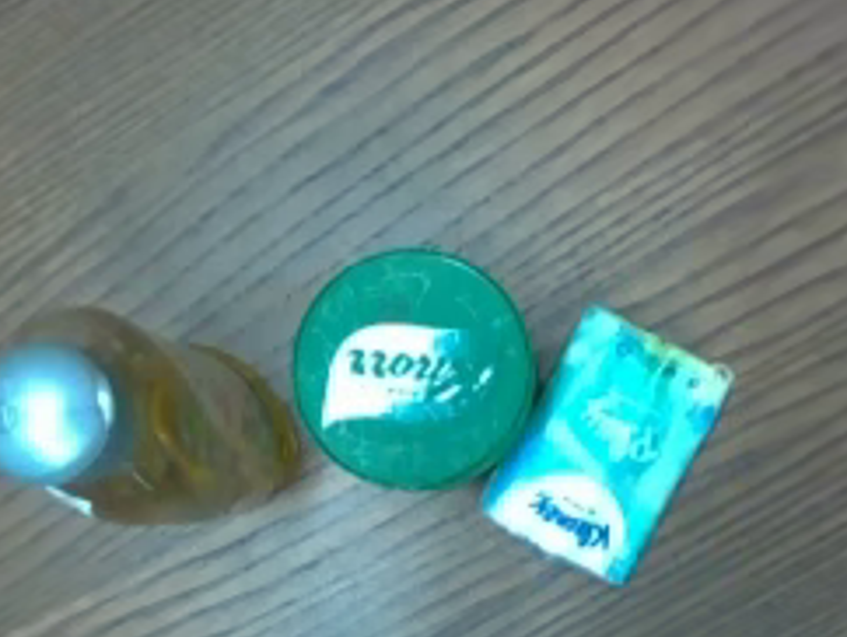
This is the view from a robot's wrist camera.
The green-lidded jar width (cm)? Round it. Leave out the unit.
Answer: 6
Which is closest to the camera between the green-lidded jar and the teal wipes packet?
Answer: green-lidded jar
